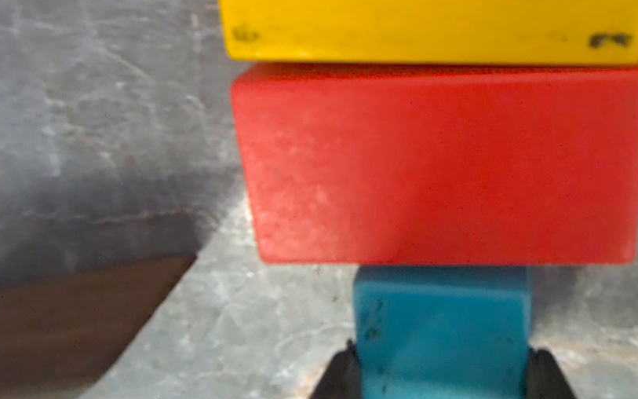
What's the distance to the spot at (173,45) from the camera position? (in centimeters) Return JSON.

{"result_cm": 9.8}

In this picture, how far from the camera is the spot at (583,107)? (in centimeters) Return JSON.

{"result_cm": 6.7}

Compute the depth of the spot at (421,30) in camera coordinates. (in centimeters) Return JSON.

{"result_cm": 7.1}

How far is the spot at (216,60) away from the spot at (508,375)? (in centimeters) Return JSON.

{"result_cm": 7.0}

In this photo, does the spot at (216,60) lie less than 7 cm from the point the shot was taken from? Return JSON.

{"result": false}

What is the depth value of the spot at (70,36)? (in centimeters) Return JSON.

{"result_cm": 10.2}

